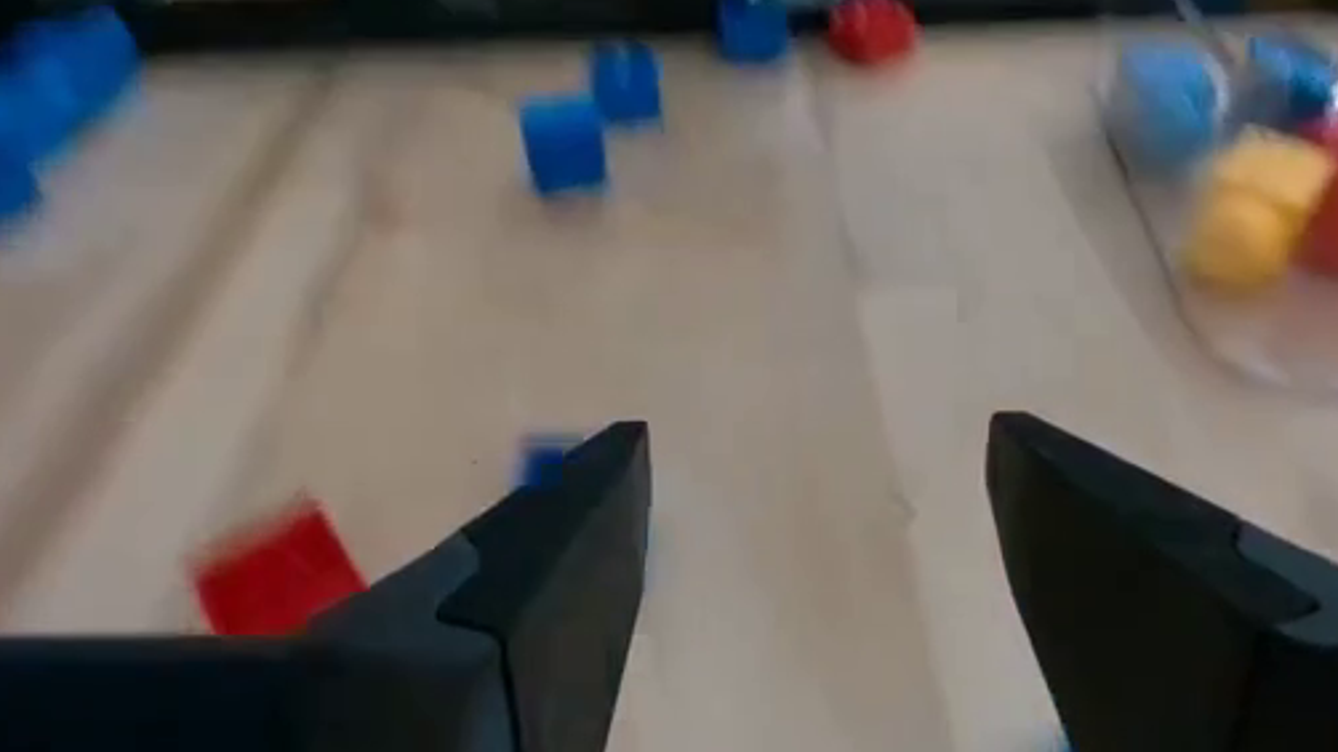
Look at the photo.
### To slide the yellow block located at [1270, 174] toward the centre of the photo, which side of it should I push, left or right? Format: JSON
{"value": "right"}

### If the picture were mirrored horizontally, on which side of the red block located at [281, 572] would the yellow block located at [1270, 174] show up, right or left? Format: JSON
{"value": "left"}

### To push the small blue block located at [558, 118] away from the red block located at [281, 572], which side of the small blue block located at [558, 118] does my hand go on, left or right, from the camera's view? Format: JSON
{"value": "left"}

